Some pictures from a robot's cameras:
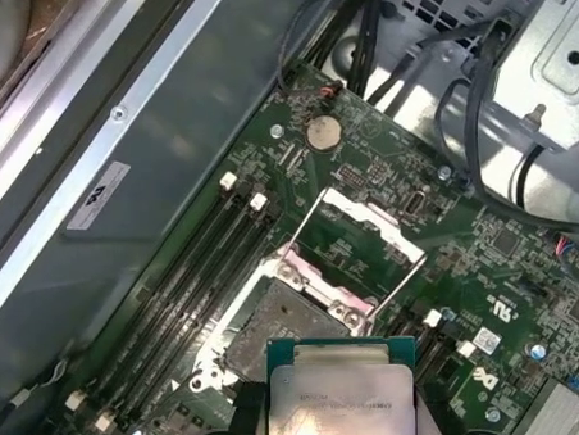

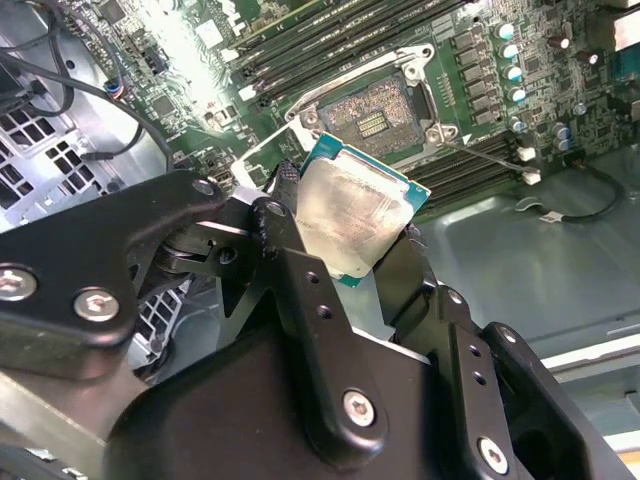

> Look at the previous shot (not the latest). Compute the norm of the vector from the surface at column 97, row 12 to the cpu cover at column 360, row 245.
22.8 cm
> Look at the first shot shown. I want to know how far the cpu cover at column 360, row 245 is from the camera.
29.3 cm
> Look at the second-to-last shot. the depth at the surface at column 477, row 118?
23.3 cm
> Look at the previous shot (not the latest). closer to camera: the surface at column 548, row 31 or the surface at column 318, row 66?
The surface at column 548, row 31
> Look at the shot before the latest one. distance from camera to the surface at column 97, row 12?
33.3 cm
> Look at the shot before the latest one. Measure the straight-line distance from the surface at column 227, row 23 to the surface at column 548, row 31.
13.9 cm
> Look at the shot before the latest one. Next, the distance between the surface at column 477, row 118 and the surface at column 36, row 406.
27.5 cm
